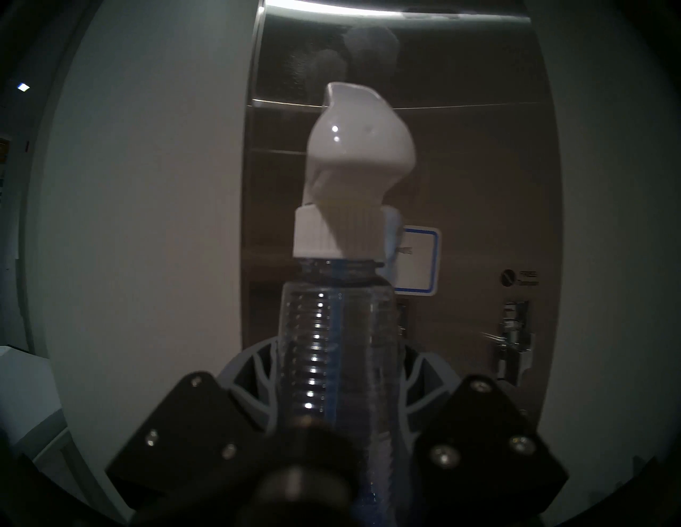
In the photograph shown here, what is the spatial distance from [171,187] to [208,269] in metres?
0.076

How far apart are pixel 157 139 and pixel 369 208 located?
0.729 ft

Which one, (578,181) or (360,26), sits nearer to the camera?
(360,26)

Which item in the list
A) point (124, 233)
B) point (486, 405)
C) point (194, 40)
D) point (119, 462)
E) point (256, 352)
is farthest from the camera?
point (124, 233)

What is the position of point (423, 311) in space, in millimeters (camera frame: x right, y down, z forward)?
(73, 40, 222)

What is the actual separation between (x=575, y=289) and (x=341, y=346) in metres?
0.365

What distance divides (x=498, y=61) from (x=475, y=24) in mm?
49

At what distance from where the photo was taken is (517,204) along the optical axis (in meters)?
0.224

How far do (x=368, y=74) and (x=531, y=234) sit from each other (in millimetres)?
209

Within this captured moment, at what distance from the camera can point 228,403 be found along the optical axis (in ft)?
0.227

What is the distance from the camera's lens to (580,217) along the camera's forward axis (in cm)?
26.8

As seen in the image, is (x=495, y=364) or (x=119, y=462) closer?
(x=119, y=462)

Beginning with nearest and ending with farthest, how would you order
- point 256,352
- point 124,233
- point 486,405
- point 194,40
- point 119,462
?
point 119,462
point 486,405
point 256,352
point 194,40
point 124,233

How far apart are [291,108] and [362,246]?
7.09 inches

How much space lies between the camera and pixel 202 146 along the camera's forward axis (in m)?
0.200

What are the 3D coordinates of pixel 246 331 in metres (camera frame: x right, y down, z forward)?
(-0.077, 0.055, 0.211)

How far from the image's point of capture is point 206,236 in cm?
20.5

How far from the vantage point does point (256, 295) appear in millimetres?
210

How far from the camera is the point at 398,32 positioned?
0.206 metres

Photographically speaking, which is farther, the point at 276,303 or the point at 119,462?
the point at 276,303

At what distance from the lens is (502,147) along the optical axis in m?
0.220

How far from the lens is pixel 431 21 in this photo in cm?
20.8

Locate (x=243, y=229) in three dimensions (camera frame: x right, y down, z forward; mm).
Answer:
(-78, -29, 206)
